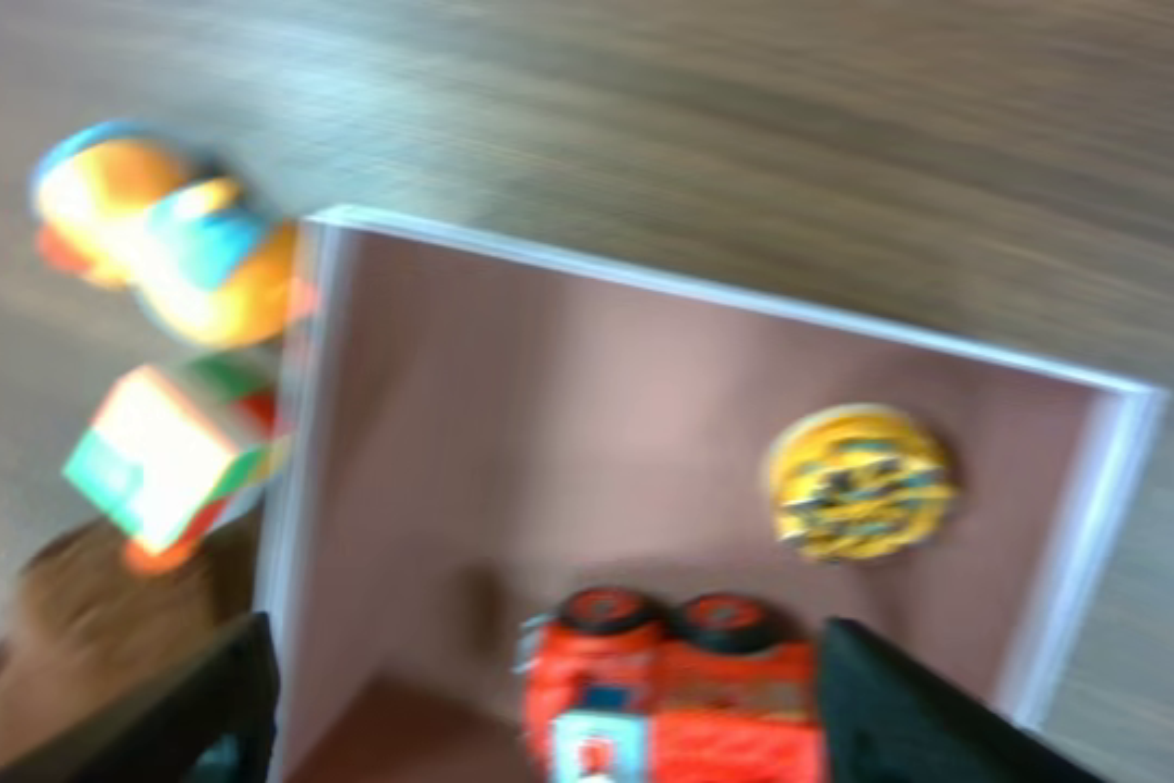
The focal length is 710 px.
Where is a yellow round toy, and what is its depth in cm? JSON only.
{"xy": [862, 492], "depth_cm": 21.0}
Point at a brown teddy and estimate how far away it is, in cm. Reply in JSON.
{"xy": [109, 623], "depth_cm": 25.8}
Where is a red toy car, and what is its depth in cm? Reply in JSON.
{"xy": [670, 692], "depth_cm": 21.3}
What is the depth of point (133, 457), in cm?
24.9
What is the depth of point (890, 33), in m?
0.223
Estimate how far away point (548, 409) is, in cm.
26.5
